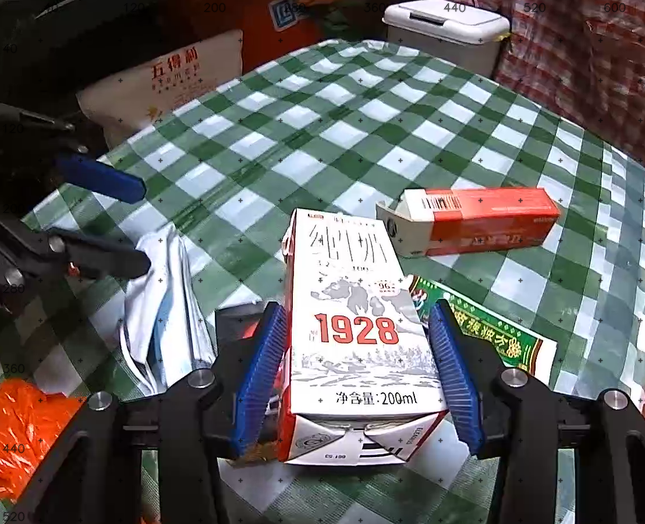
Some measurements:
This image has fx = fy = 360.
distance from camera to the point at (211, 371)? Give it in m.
approx. 0.083 m
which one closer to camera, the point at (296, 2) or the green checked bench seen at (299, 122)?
the green checked bench seen at (299, 122)
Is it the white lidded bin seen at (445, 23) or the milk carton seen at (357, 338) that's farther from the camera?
the white lidded bin
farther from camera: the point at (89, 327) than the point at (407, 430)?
yes
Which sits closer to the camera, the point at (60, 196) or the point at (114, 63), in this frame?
the point at (60, 196)
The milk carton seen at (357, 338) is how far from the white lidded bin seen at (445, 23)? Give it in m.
approx. 0.568 m
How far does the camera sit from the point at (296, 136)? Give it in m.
approx. 0.296 m
